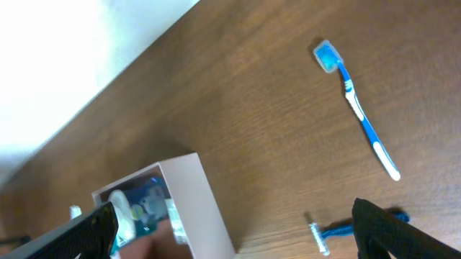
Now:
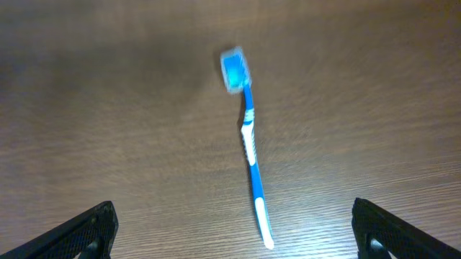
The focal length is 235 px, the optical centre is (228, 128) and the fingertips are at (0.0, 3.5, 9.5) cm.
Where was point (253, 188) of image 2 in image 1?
[368, 137]
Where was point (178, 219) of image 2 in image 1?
[318, 171]
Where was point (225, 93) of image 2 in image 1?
[325, 74]
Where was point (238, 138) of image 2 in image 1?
[345, 103]
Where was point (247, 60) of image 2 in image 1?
[334, 44]
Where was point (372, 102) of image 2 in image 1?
out of view
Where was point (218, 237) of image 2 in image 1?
[352, 178]
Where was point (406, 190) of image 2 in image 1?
out of view
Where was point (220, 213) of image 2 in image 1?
[348, 161]
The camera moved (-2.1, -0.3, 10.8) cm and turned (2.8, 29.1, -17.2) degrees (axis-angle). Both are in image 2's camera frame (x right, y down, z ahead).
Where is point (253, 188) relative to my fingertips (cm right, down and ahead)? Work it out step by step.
Same point in image 1: (368, 137)
Lens distortion: small, but the parallax is too slight for a reliable depth
Depth ~ 22.0 cm
Right of the camera = (x - centre x) * depth / focal length = (253 - 228) * 22.0 / 235 = 2.3 cm
Down from the camera = (y - centre y) * depth / focal length = (188 - 128) * 22.0 / 235 = 5.6 cm
Offset = (right, down, depth) - fingertips = (2.3, 5.6, 22.0) - (0.0, 3.5, 9.5) = (2.3, 2.1, 12.5) cm
Is that point where the fingertips would close? no
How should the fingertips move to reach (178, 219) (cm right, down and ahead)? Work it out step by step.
Same point in image 1: (318, 171)
Lens distortion: small
With the camera's turn undone = (318, 171) rotated by (-2.8, -29.1, 17.2) degrees = (179, 187)
Disparity in y = 187 - 219 = -32 px
Pixels from centre = 187 - 128 = 59 px
Depth = (focal length * move down - pixels from centre * move ahead) / disparity = (235 * (-0.3) - 59 * 10.8) / (-32) = (-70.5 - 637.2) / (-32) = -707.7 / (-32) = 22.1 cm
Right of the camera = (x - centre x) * depth / focal length = (178 - 228) * 22.1 / 235 = -4.7 cm
Down from the camera = (y - centre y) * depth / focal length = (219 - 128) * 22.1 / 235 = 8.6 cm
Offset = (right, down, depth) - fingertips = (-4.7, 8.6, 22.1) - (0.0, 3.5, 9.5) = (-4.7, 5.1, 12.6) cm
Is that point where the fingertips would close? no
